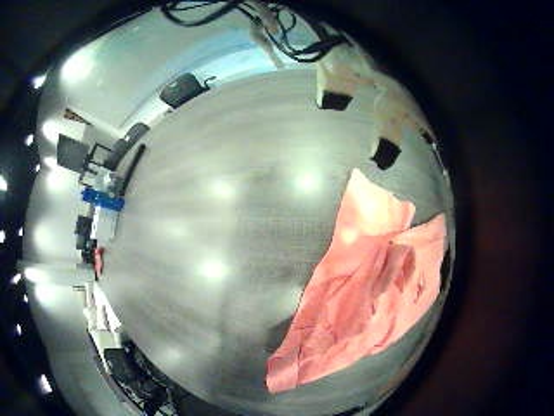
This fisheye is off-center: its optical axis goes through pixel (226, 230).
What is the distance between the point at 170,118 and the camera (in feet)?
1.769

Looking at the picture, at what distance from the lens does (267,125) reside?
248 mm

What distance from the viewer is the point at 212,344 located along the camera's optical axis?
214 mm

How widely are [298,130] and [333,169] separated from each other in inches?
4.66

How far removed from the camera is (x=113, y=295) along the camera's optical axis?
1.556 ft

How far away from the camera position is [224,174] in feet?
0.905

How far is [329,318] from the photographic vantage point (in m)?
0.126

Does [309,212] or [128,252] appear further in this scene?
[128,252]

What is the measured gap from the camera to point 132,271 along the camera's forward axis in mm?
393

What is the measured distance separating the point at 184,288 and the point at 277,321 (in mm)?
202

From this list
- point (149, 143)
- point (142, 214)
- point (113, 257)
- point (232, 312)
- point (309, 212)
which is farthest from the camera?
point (149, 143)

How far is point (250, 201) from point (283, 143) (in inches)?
5.89

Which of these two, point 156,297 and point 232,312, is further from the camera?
point 156,297

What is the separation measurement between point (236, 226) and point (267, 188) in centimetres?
9.1

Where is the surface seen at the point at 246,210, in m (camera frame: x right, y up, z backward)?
(0.039, 0.037, -0.235)

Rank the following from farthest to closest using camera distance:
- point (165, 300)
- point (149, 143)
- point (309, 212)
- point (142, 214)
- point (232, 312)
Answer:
1. point (149, 143)
2. point (142, 214)
3. point (165, 300)
4. point (232, 312)
5. point (309, 212)

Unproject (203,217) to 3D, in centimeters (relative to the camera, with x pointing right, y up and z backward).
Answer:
(-4.8, 2.9, -27.9)

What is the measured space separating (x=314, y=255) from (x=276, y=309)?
0.104m

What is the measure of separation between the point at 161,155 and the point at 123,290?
57.7 centimetres

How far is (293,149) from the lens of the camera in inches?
8.31

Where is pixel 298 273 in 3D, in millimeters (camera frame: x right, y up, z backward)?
(112, -65, -176)

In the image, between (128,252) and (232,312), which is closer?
(232,312)

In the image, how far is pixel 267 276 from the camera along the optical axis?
0.646 ft
